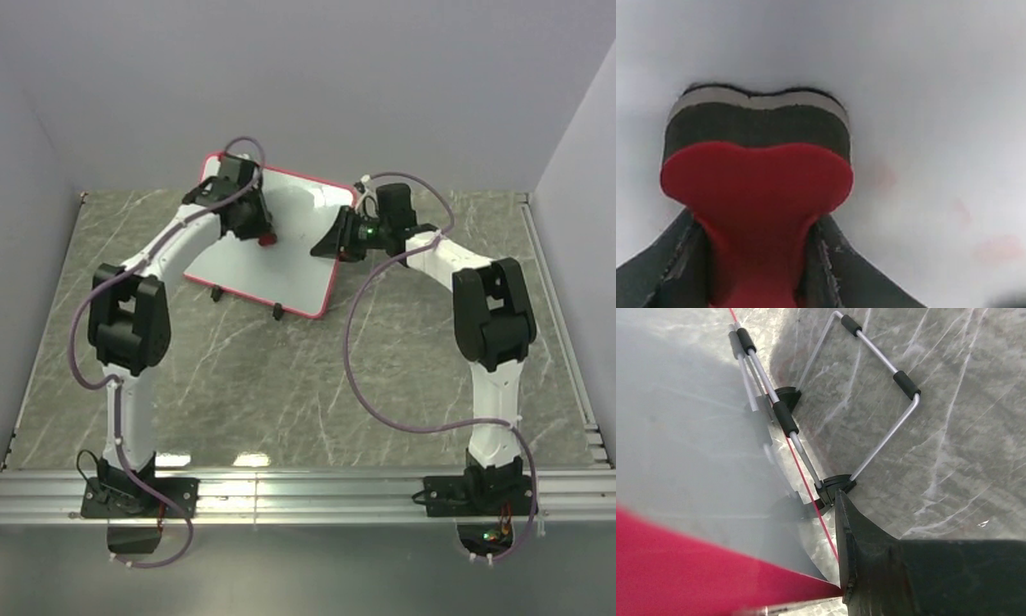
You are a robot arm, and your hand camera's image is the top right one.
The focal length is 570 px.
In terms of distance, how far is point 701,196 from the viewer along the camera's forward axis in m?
0.119

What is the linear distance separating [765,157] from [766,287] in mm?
36

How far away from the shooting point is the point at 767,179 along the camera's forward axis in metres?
0.118

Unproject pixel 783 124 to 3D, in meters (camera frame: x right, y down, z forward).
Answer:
(-0.008, -0.006, 0.120)

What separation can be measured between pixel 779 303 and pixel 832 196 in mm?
34

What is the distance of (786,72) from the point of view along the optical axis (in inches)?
5.20

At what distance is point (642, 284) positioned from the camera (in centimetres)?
8.8

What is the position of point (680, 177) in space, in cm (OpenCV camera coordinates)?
(-3.0, 0.5, 11.7)

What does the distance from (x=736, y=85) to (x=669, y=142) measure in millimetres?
23

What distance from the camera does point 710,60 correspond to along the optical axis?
129 millimetres

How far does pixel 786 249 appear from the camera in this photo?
0.128 metres

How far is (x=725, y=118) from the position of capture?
0.394 ft

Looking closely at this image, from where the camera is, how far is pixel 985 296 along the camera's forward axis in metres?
0.189

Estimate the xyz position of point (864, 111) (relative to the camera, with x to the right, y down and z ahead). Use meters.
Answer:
(0.010, -0.011, 0.141)

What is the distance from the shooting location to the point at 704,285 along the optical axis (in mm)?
124

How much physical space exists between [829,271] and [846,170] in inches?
1.10

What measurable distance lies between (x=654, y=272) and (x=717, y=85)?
5.4 centimetres
